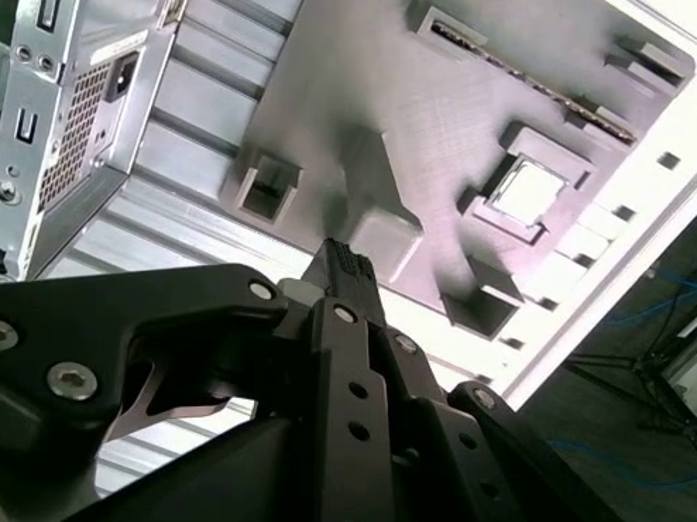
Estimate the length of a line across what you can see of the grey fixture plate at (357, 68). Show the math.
Actual size ≈ 21.6 cm
Edge pixels: (285, 45), (598, 188)
Size in the image = √((598 − 285)² + (188 − 45)²) = 344 px
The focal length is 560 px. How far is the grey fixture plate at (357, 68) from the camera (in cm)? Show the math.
Depth = focal length × actual size ÷ size in the image = 560 × 21.6 ÷ 344 = 35.2 cm
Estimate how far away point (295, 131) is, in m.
0.347
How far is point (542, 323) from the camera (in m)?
0.422
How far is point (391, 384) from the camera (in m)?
0.116
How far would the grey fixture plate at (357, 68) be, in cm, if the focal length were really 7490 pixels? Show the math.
Depth = focal length × actual size ÷ size in the image = 7490 × 21.6 ÷ 344 = 470.3 cm
